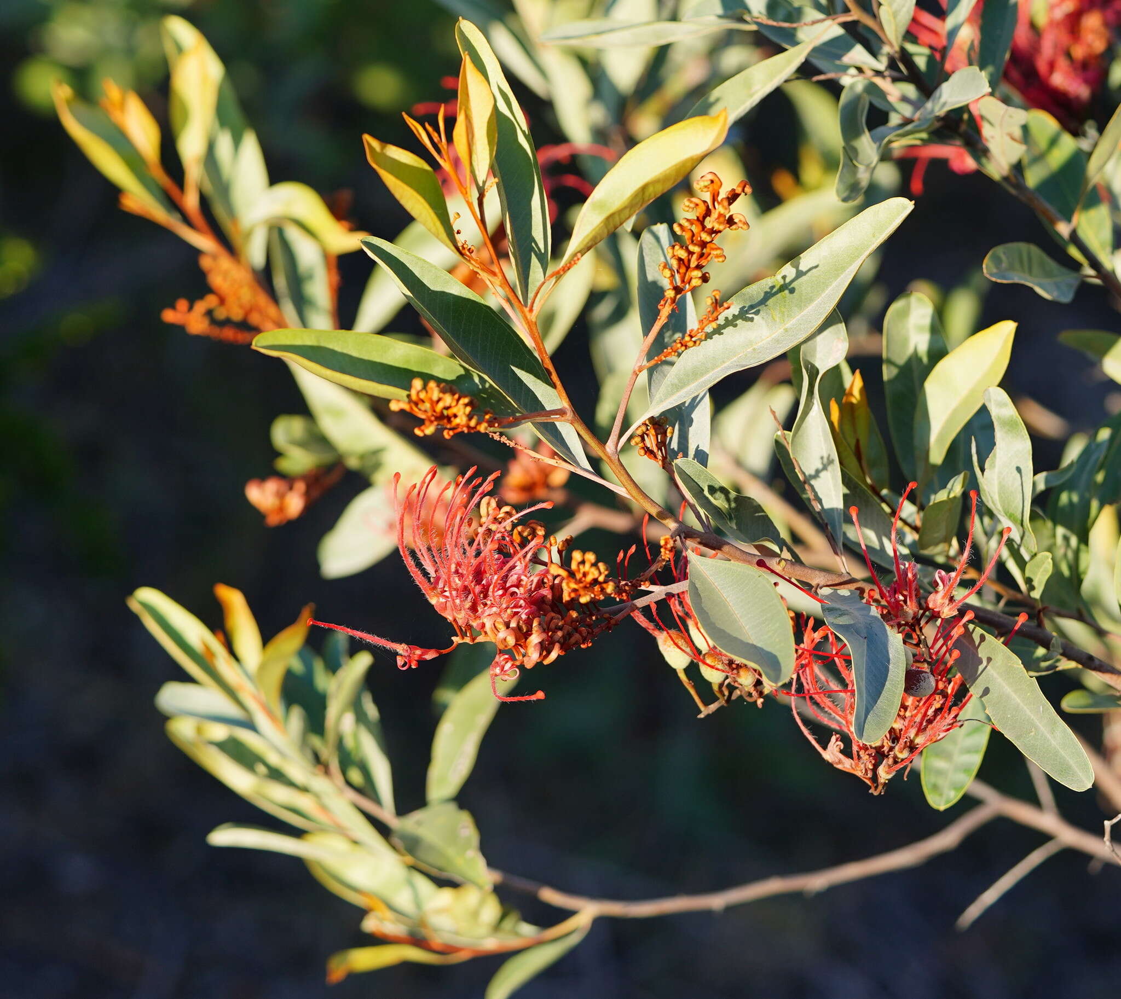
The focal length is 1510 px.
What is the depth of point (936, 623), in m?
0.28
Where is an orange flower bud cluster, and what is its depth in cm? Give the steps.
Pixel: (701, 236)
Edges: (664, 308), (741, 180)
Apparent size = √((741 - 664)² + (308 - 180)²) = 149 px
Physical size ≈ 2.5 cm
Distance from the camera = focal length × physical size / apparent size = 1510 × 2.5 / 149 = 25.3 cm
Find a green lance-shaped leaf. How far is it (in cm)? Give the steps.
Pixel: (514, 168)
Edges: (466, 20), (536, 289)
Apparent size = √((536 - 466)² + (289 - 20)²) = 278 px
Physical size ≈ 5.0 cm
Distance from the camera = focal length × physical size / apparent size = 1510 × 5.0 / 278 = 27.2 cm
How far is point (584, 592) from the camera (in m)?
0.27
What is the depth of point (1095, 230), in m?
0.34
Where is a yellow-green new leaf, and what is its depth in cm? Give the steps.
Pixel: (645, 177)
Edges: (564, 255), (723, 110)
Apparent size = √((723 - 564)² + (255 - 110)²) = 215 px
Physical size ≈ 3.6 cm
Distance from the camera = focal length × physical size / apparent size = 1510 × 3.6 / 215 = 25.3 cm
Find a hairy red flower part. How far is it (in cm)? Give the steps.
Pixel: (495, 577)
Edges: (393, 501), (591, 642)
Apparent size = √((591 - 393)² + (642 - 501)²) = 243 px
Physical size ≈ 4.5 cm
Distance from the camera = focal length × physical size / apparent size = 1510 × 4.5 / 243 = 28.0 cm
